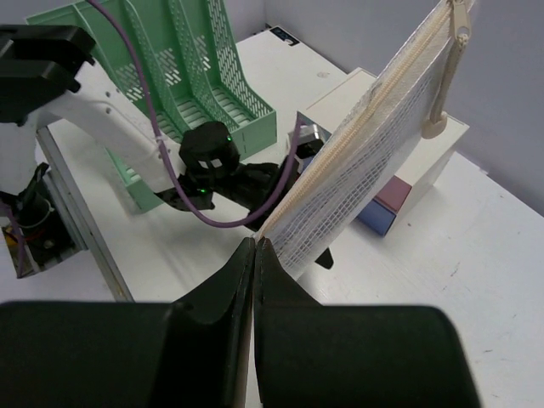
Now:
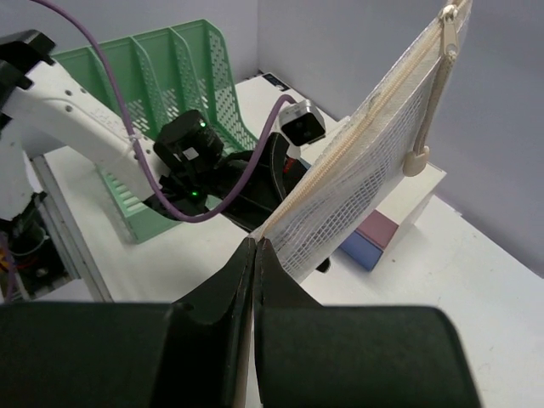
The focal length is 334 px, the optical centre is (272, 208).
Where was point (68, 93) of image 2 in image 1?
moved
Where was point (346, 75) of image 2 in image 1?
[359, 22]
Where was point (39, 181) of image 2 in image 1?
[44, 154]
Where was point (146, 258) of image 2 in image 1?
[151, 228]
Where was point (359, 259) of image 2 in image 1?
[372, 224]
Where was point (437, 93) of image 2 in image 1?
moved
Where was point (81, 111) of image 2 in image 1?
moved
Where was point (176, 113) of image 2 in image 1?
[176, 75]
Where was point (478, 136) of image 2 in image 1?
[508, 83]
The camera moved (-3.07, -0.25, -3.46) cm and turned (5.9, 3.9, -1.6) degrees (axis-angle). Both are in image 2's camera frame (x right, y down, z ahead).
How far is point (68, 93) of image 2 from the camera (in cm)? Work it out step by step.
Same point in image 1: it moved, so can't triangulate
Depth ≈ 36.3 cm
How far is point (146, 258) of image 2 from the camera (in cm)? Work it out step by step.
Same point in image 1: (151, 228)
Lens distortion: small
With the camera's turn undone = (151, 228) rotated by (-5.9, -3.9, 1.6) degrees = (122, 260)
Disparity in x = 122 - 146 = -24 px
Pixels from centre = 122 - 272 = -150 px
Depth = (focal length * move right - pixels from centre * move ahead) / disparity = (334 * (-3.07) - (-150) * (-3.46)) / (-24) = (-1025.38 - 519) / (-24) = -1544.38 / (-24) = 64.3 cm
